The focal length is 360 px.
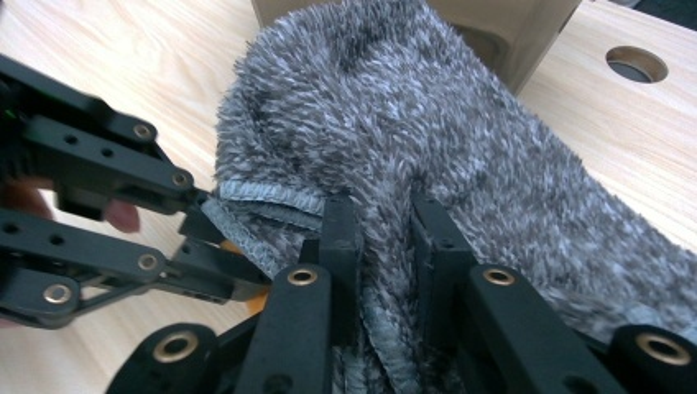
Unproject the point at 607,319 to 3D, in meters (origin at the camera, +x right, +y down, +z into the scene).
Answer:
(0.063, 0.030, 0.086)

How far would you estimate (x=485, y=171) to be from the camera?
11.9 centimetres

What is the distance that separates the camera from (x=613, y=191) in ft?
0.800

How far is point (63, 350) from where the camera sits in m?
0.194

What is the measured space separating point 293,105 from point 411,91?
0.048 m

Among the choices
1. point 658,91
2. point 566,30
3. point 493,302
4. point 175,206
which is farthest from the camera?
point 566,30

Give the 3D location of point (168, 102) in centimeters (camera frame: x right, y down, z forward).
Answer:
(-14.7, -7.7, 29.1)

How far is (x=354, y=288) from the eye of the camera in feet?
0.244

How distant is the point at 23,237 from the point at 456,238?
116 millimetres

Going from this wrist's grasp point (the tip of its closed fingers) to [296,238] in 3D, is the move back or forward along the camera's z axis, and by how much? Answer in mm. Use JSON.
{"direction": "back", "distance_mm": 20}

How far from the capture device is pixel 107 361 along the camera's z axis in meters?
0.191

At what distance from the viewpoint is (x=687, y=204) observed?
9.39 inches

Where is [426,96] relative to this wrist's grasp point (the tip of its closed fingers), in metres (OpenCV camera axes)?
(0.019, -0.042, 0.013)

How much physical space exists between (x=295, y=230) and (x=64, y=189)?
0.337ft

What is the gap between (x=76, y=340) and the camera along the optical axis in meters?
0.196

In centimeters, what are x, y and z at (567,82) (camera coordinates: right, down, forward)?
(18.6, -9.6, 30.0)

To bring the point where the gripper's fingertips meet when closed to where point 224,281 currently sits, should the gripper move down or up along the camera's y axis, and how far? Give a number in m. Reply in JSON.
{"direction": "down", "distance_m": 0.024}

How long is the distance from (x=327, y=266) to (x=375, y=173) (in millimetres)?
31

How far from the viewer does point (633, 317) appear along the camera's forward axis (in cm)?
8.6

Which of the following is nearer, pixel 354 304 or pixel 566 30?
pixel 354 304

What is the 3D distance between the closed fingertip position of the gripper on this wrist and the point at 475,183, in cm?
3.5

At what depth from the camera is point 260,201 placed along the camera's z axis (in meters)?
0.091

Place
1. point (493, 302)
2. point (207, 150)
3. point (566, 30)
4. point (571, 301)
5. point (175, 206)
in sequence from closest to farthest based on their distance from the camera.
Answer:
point (493, 302), point (571, 301), point (175, 206), point (207, 150), point (566, 30)

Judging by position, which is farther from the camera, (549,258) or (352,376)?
(549,258)

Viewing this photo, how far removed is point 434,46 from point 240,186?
105 millimetres

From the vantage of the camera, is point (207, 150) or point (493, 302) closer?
point (493, 302)

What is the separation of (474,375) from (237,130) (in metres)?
0.078
